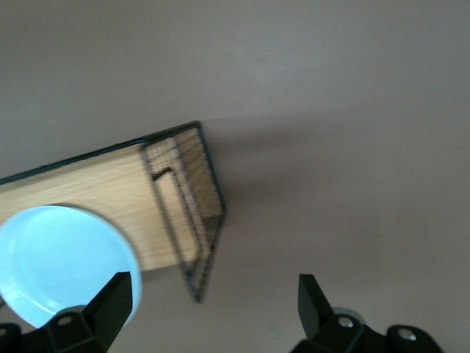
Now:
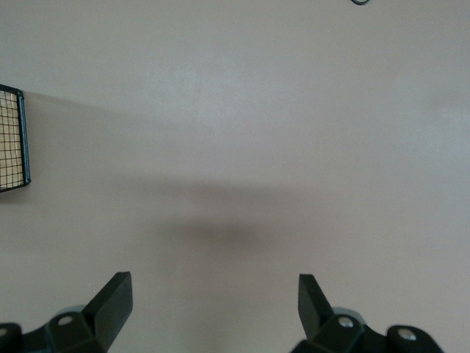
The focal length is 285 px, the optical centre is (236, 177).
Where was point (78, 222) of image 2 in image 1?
[279, 232]
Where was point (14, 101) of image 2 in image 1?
[199, 133]
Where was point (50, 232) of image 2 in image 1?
[255, 247]
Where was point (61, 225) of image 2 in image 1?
[264, 238]
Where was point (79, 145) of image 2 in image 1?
[265, 158]
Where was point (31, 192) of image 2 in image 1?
[231, 214]
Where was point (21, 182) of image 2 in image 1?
[222, 208]
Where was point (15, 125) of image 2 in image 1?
[205, 156]
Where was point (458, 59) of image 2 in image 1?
out of view
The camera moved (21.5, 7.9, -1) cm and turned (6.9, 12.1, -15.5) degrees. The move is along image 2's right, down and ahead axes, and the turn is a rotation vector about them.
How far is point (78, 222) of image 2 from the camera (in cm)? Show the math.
Same point in image 1: (279, 232)
Lens distortion: small
Corrected for the turn = (279, 232) rotated by (-6.9, -12.1, 15.5) degrees = (198, 270)
Shift in x = 198 - 78 = 120 px
Pixels from centre = 198 - 236 = -38 px
Depth = (focal length * move right - pixels from centre * move ahead) / shift = (285 * 21.5 - (-38) * (-1)) / 120 = (6127.5 - 38) / 120 = 6089.5 / 120 = 50.7 cm
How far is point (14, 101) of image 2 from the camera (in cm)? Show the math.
Same point in image 1: (199, 133)
Lens distortion: small
Corrected for the turn = (199, 133) rotated by (-6.9, -12.1, 15.5) degrees = (146, 149)
Shift in x = 146 - 14 = 132 px
Pixels from centre = 146 - 236 = -90 px
Depth = (focal length * move right - pixels from centre * move ahead) / shift = (285 * 21.5 - (-90) * (-1)) / 132 = (6127.5 - 90) / 132 = 6037.5 / 132 = 45.7 cm
